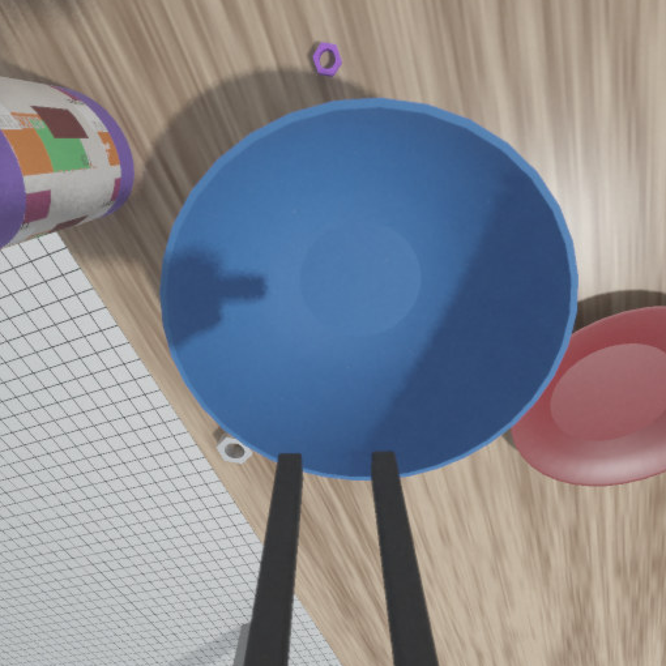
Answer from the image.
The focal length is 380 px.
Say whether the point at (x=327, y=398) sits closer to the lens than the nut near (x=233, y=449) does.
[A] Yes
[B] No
[A]
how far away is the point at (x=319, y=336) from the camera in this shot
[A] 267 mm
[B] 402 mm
[A]
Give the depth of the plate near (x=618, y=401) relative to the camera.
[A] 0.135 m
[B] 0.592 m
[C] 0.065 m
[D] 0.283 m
[D]
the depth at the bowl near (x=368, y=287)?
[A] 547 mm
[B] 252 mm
[B]
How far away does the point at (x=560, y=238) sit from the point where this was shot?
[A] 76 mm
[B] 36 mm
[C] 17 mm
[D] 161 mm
[D]
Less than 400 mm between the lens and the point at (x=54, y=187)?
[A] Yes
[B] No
[A]
